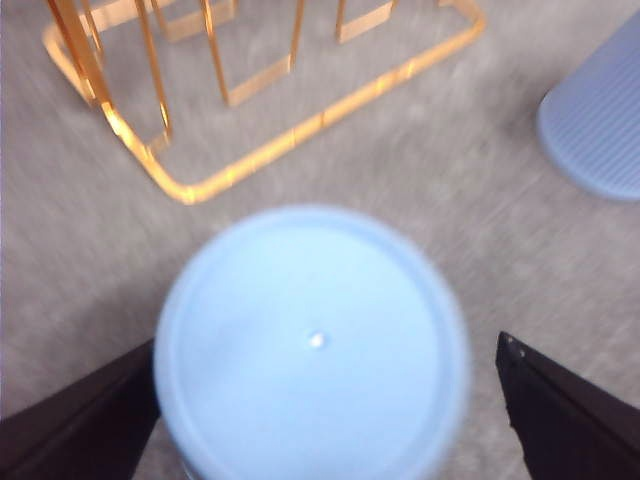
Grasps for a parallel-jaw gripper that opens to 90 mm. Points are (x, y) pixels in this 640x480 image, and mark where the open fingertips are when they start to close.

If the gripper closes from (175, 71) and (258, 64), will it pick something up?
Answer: Yes

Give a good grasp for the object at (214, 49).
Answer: [[192, 70], [242, 66]]

